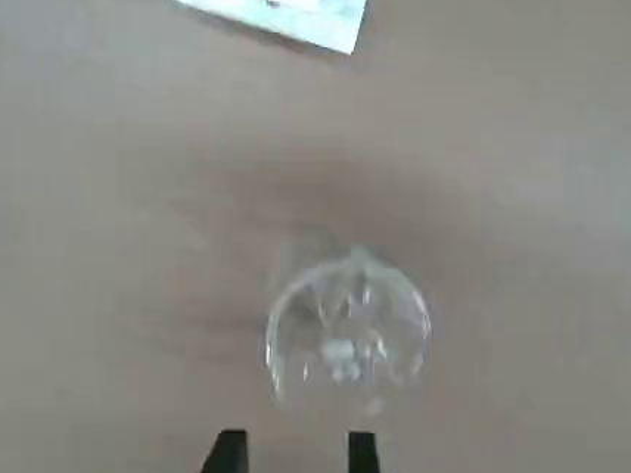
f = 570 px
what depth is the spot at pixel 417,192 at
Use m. Maybe 0.354 metres.
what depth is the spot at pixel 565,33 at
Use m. Maybe 0.345 metres.
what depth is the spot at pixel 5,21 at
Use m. Maybe 0.309 metres.
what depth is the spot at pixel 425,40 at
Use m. Maybe 0.337 metres.
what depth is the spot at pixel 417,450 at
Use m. Maybe 0.393 metres.
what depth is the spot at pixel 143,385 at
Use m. Maybe 0.359 metres.
